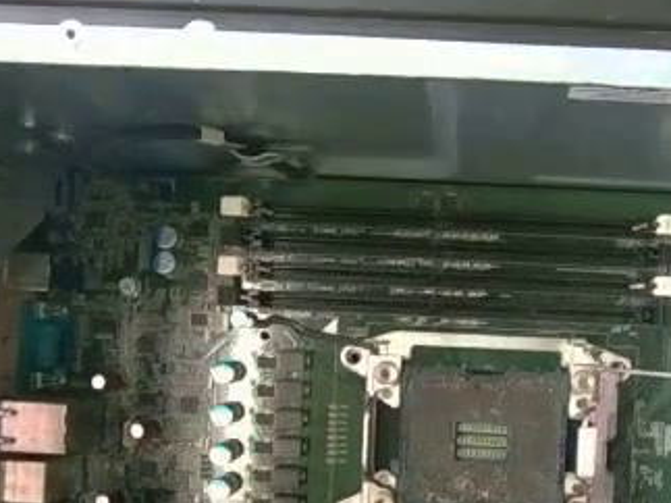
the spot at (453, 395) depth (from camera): 28.7cm
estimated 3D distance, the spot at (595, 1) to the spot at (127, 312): 21.7cm
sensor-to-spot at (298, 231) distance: 30.2cm
